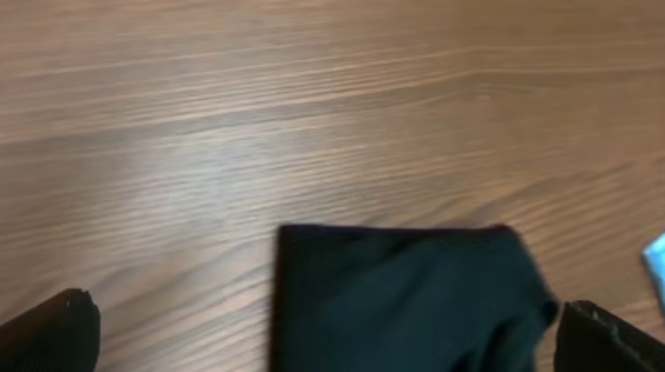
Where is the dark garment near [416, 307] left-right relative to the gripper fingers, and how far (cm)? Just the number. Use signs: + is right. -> 6.5
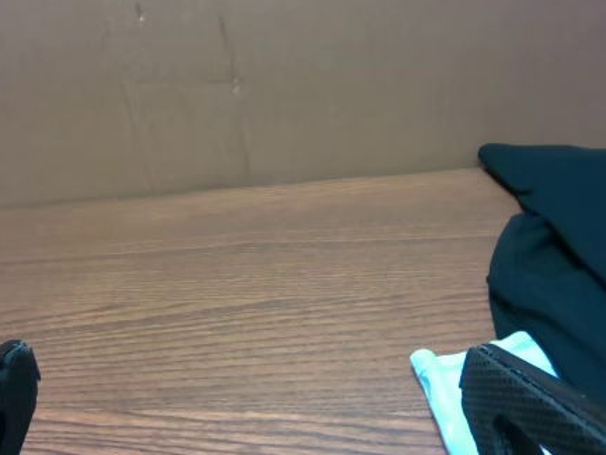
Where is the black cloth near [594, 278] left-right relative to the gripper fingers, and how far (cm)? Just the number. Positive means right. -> 27.0
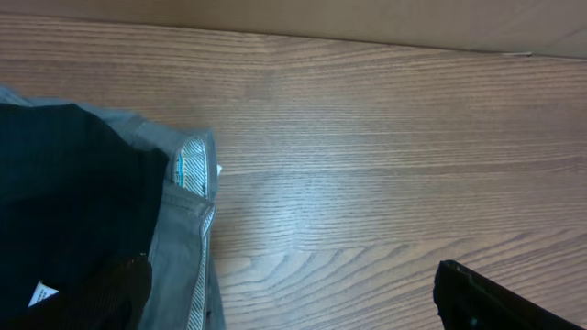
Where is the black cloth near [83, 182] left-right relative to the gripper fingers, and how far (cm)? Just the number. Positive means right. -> -12.8
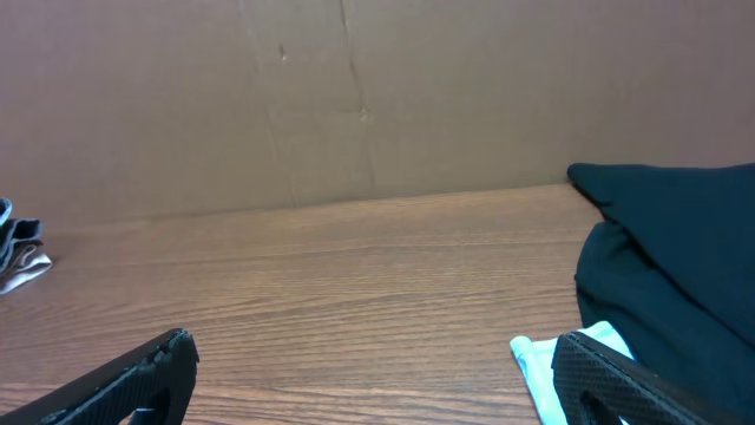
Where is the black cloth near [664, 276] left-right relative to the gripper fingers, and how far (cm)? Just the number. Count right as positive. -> 26.8
